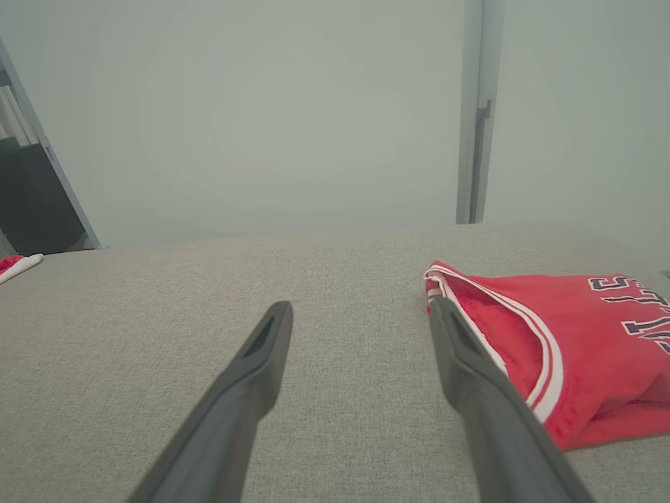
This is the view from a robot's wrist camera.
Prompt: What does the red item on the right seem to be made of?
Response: It seems to be made of soft fabric.

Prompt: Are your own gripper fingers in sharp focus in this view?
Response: No, they look blurry.

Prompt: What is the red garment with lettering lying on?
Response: It is lying on a flat grey surface.

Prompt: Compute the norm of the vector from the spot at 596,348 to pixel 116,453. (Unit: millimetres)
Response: About 349 mm.

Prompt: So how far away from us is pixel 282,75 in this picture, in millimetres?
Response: About 736 mm.

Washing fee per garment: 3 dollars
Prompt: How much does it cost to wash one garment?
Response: 3 dollars

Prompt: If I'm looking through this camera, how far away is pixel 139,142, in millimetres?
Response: About 839 mm.

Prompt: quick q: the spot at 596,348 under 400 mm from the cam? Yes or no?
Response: Yes.

